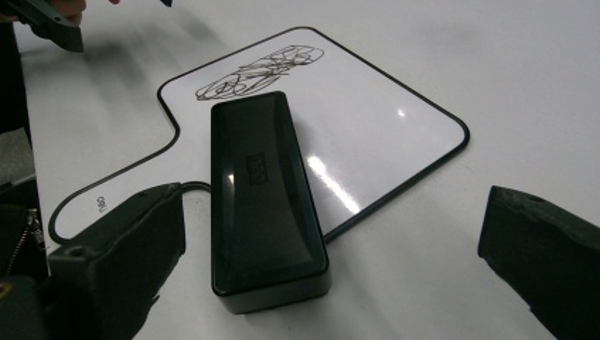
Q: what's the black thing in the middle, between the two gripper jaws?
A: It's a black rectangular block that looks like a whiteboard eraser.
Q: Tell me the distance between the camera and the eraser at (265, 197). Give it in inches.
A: Approx. 5.9in.
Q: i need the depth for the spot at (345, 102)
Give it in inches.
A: Approx. 9.1in.
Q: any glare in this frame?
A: Yes, there are bright reflections on the glossy white board, including a streak near its lower middle.
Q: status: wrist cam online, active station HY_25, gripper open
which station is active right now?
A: HY_25
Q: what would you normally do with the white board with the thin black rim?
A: It's normally used for writing or drawing on with dry-erase markers, then wiping clean.
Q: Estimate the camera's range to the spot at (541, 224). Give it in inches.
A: Approx. 2.8in.
